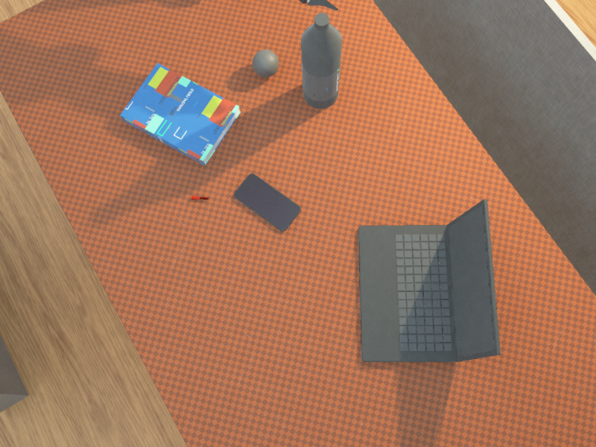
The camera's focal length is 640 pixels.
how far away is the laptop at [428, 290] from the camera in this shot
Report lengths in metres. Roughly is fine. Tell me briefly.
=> About 1.4m.
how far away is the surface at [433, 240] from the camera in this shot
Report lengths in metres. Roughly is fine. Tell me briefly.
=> About 1.5m.
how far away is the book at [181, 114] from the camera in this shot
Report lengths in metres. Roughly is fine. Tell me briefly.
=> About 1.6m.
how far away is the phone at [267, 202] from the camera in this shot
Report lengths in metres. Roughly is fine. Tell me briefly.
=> About 1.5m.
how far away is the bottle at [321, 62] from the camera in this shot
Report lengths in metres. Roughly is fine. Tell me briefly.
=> About 1.4m.
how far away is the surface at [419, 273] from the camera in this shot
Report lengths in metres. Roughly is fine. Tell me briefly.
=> About 1.4m.
